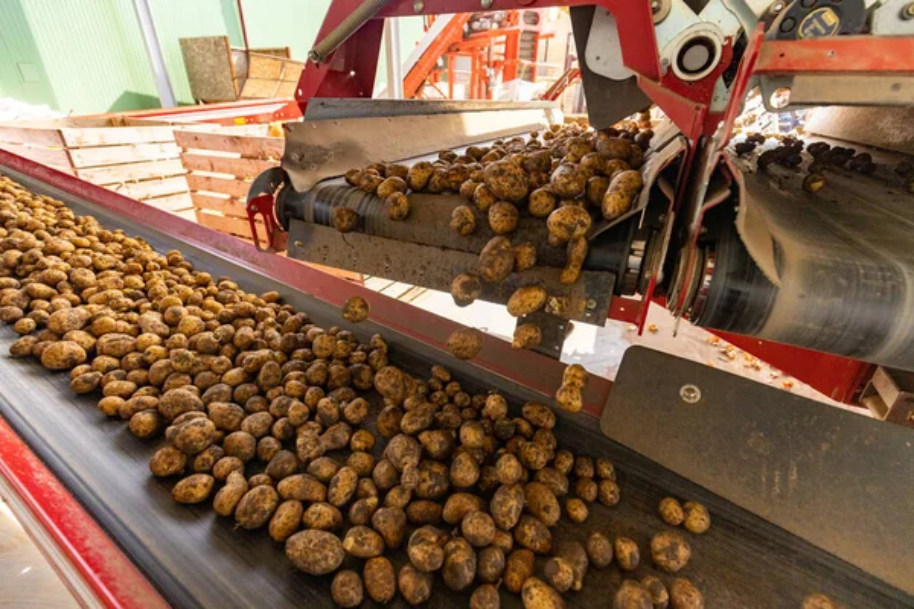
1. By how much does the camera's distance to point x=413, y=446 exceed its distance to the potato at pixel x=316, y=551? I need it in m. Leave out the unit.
0.106
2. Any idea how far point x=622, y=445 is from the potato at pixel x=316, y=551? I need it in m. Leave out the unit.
0.508
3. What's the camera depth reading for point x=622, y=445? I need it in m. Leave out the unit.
0.837
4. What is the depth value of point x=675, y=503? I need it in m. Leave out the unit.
0.764
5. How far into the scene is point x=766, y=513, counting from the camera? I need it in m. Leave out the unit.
0.751
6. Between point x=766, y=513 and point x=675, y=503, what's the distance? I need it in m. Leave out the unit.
0.133
